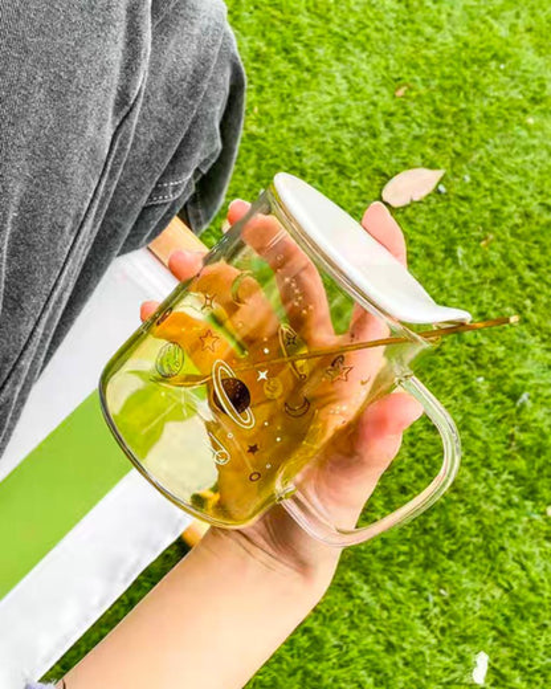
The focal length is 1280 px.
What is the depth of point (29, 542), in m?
0.588
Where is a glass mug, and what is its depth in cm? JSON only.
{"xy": [274, 366], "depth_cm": 40.1}
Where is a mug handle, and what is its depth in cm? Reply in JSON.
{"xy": [407, 509], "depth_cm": 44.6}
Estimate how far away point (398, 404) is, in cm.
43.5
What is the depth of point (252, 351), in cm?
40.3
